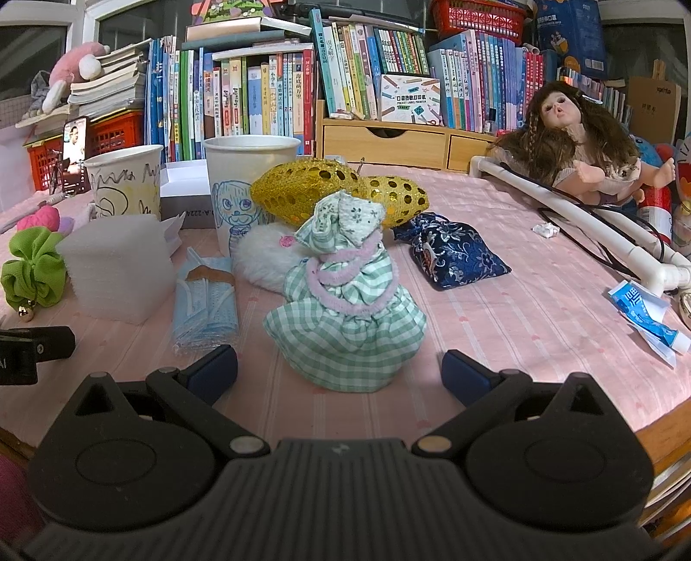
how far is the surface at (x=428, y=333) from the surface at (x=377, y=550) in real life
In cm, please. No need to be exact. Reply in plain English. Straight-line distance, the surface at (x=377, y=550) to the surface at (x=428, y=333): 15 cm.
how far is the surface at (x=307, y=302) from the surface at (x=367, y=380) in real life
In cm, please. No need to be exact. Reply in plain English. Straight-line distance, the surface at (x=367, y=380) to the surface at (x=307, y=302): 4 cm.
how far is the surface at (x=289, y=353) from the surface at (x=332, y=281) in real life
In cm, please. No need to be exact. Reply in plain English. Straight-line distance, the surface at (x=332, y=281) to the surface at (x=289, y=353): 4 cm.
